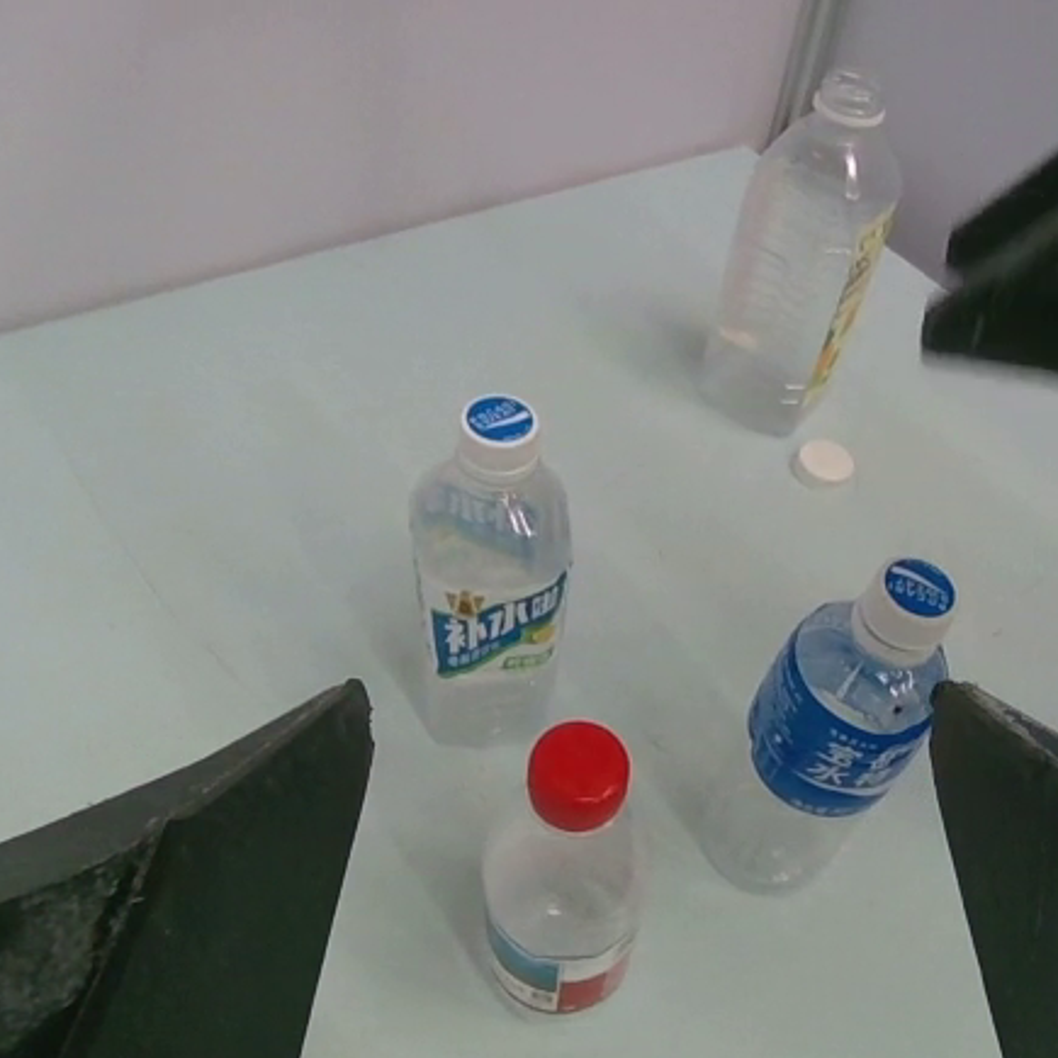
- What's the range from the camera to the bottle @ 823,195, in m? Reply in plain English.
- In camera coordinates, the bottle @ 823,195 has a depth of 0.544 metres.
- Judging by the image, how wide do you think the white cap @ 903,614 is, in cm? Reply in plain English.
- The estimated width of the white cap @ 903,614 is 2.9 centimetres.
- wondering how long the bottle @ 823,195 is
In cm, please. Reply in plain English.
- Tip to tip, the bottle @ 823,195 measures about 22.6 centimetres.
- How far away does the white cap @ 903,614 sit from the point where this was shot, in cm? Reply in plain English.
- In this image, the depth of the white cap @ 903,614 is roughly 31.0 centimetres.
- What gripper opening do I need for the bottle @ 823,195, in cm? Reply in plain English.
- To fit around the bottle @ 823,195, the fingers should spread 8.7 centimetres.
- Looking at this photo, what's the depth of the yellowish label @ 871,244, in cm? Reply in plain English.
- The yellowish label @ 871,244 has a depth from the camera of 57.2 centimetres.
